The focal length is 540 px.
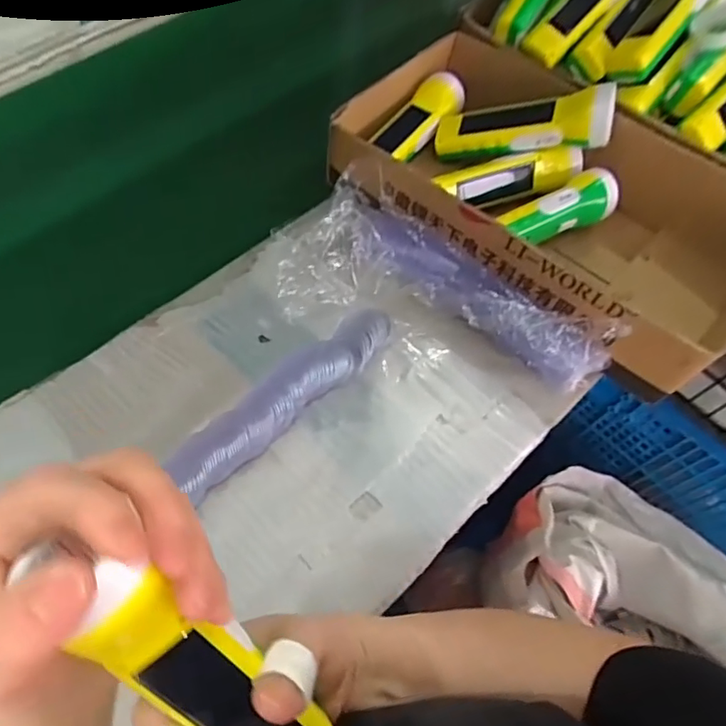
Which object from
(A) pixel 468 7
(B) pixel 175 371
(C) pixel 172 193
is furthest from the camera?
(A) pixel 468 7

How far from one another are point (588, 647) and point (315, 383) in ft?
0.913

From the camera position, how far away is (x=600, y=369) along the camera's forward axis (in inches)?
20.48

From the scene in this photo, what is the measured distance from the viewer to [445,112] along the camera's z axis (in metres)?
0.670

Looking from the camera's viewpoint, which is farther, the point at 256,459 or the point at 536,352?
the point at 536,352

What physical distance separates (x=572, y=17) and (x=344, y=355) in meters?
0.453

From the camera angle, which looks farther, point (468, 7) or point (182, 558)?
point (468, 7)

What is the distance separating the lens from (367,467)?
459 millimetres

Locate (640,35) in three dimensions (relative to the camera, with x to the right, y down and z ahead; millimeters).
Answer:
(267, -319, 662)

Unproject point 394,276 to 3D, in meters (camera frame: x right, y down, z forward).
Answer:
(0.025, -0.081, 0.569)

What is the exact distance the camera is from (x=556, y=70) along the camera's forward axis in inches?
27.19

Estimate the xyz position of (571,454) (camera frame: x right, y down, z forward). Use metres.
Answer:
(0.351, 0.169, 0.999)

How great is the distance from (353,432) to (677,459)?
24.11 inches

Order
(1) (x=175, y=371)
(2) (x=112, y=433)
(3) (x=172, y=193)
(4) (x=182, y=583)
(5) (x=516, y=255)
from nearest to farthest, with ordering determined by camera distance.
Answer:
(4) (x=182, y=583) → (2) (x=112, y=433) → (1) (x=175, y=371) → (5) (x=516, y=255) → (3) (x=172, y=193)

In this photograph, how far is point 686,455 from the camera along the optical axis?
0.854 meters

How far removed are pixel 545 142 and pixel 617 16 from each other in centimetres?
17.0

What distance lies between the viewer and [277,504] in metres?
0.427

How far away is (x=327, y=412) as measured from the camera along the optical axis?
0.484 m

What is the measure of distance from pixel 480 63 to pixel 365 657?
0.668 metres

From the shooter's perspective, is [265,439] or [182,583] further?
[265,439]

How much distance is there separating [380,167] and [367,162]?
0.044ft

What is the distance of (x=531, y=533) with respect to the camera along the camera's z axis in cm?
74.1

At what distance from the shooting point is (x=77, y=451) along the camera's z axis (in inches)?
16.26
